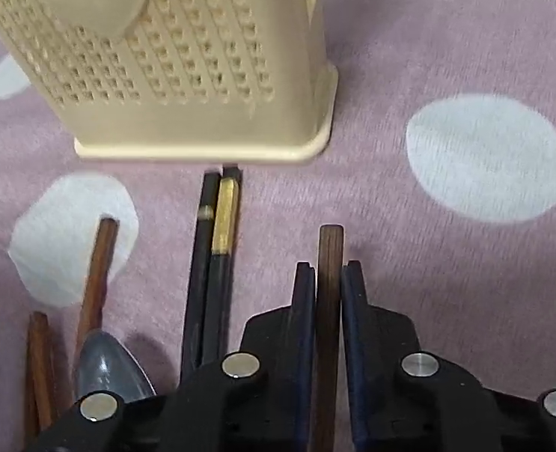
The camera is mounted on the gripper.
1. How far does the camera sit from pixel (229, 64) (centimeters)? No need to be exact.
15cm
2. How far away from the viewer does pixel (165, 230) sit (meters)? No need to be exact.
0.19m
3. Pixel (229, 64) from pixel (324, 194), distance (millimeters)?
62mm
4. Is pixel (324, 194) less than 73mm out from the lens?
No
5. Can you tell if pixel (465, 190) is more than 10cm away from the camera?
Yes
